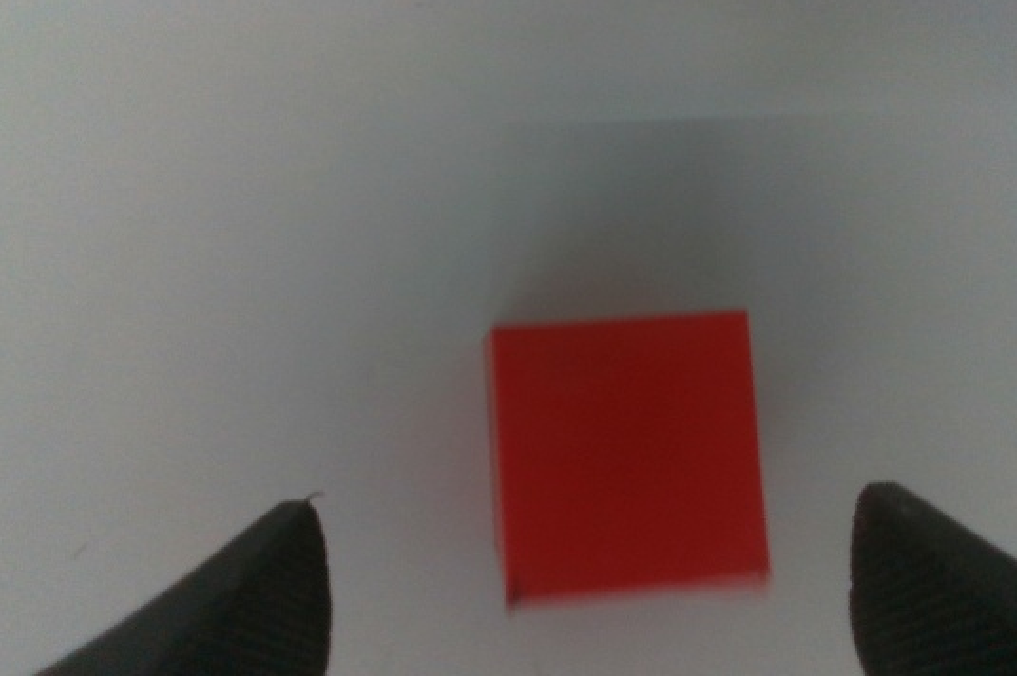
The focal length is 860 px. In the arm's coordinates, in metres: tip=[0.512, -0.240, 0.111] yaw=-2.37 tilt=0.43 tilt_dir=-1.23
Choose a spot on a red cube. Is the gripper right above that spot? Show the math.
Red cube: at (624, 458)
Going straight down, the gripper lands at: (540, 503)
Gap right in the picture ≈ 0.016 m
Gap up in the picture ≈ 0.008 m
Picture right, in the arm's axes = (cos(yaw), sin(yaw)) = (cos(-2.37), sin(-2.37)) = (-0.717, -0.697)
Picture up, in the arm's axes = (-sin(yaw), cos(yaw)) = (0.697, -0.717)
Move = gap right × picture right + gap up × picture up = 0.016 × (-0.717, -0.697) + 0.008 × (0.697, -0.717) = (-0.006, -0.017) m
Target = tip + move = (0.512, -0.240) + (-0.006, -0.017) = (0.506, -0.257) m
Distance to move = √((-0.006)² + (-0.017)²) = 0.018 m
Lined up (within 0.02 m)? 0.018 < 0.02, so yes
